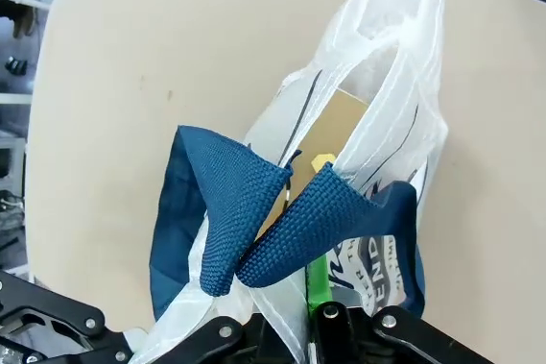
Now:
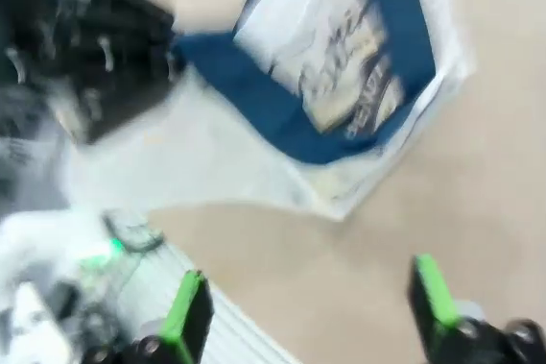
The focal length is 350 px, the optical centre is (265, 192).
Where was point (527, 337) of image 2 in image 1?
on the gripper
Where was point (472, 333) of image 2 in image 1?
on the gripper
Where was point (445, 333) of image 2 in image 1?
on the gripper
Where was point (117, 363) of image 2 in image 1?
on the gripper
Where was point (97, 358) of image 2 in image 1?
on the gripper
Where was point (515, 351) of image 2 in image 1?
on the gripper
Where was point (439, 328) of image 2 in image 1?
on the gripper
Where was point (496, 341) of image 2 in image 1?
on the gripper
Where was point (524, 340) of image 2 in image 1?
on the gripper
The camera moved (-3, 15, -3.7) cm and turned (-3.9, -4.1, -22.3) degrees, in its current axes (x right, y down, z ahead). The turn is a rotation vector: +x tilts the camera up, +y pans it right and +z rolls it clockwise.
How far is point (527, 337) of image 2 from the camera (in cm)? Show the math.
In image 1: it moves with the camera, so can't triangulate
Depth by eye ~ 7.2 cm
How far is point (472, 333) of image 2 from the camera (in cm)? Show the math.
In image 1: it moves with the camera, so can't triangulate
Depth by eye ~ 7.8 cm
